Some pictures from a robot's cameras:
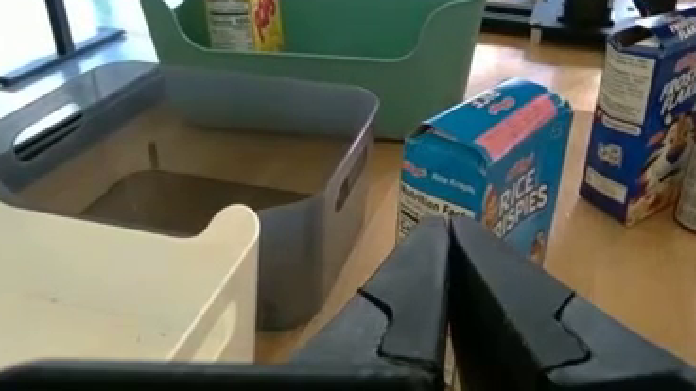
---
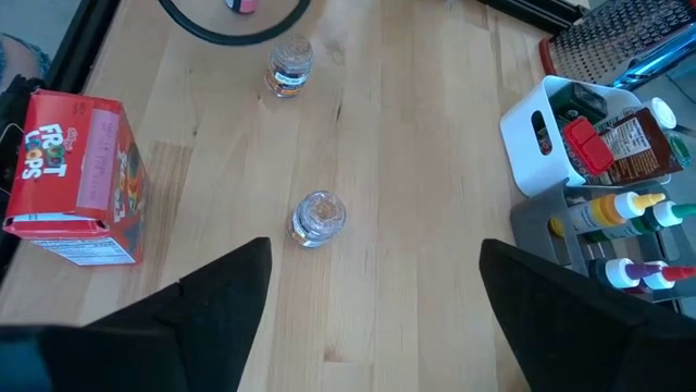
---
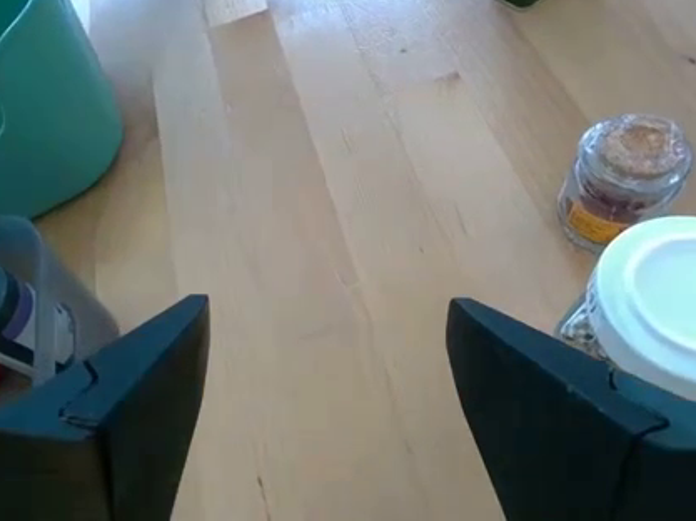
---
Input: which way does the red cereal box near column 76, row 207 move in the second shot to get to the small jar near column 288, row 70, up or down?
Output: Up.
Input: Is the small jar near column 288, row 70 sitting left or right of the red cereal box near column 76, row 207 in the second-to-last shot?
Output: Right.
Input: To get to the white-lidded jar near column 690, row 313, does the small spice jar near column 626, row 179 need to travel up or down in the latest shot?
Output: Down.
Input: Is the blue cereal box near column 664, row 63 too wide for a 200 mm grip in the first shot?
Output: No.
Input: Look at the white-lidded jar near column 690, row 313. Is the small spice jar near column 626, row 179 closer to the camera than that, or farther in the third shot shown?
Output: Farther.
